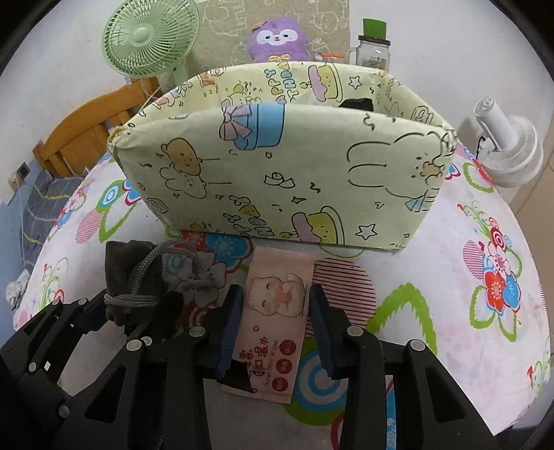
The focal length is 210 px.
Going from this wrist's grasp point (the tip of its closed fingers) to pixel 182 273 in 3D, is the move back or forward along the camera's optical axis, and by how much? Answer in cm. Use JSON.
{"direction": "forward", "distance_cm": 2.1}

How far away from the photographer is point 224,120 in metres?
0.079

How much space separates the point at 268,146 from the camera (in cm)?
8.7

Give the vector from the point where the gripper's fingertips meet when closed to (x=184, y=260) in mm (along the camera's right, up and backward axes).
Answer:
(-72, 18, -27)

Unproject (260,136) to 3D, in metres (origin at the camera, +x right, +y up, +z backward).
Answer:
(-0.006, 0.043, -0.083)

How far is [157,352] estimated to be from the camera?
0.211 ft

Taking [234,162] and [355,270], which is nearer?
[234,162]

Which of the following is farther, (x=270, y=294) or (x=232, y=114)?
(x=270, y=294)

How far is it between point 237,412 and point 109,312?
0.313 ft

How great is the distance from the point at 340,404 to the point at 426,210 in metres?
0.123

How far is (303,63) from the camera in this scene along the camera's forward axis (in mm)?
159

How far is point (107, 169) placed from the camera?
0.281 m

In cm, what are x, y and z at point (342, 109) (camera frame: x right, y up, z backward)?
(2.7, 5.0, -7.0)

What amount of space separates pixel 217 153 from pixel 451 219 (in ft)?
0.680

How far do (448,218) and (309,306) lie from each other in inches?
6.37

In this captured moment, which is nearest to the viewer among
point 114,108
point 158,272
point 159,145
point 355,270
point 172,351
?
point 172,351

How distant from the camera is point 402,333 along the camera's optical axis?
0.356 ft

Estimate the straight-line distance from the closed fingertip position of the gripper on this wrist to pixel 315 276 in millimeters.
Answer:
29

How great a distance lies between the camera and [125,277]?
0.323 feet

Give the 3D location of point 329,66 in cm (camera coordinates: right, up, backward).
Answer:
(5.3, 16.8, -15.5)

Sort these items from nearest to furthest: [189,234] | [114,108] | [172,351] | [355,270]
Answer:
[172,351], [355,270], [189,234], [114,108]

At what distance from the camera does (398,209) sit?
0.343 ft

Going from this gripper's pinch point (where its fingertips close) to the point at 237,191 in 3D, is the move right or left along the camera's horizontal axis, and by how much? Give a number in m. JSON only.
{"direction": "left", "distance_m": 0.022}

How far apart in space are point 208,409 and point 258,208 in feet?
0.423

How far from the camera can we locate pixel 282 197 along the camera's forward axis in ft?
0.370

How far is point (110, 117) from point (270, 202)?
0.818m

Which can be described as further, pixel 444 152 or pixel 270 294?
pixel 270 294
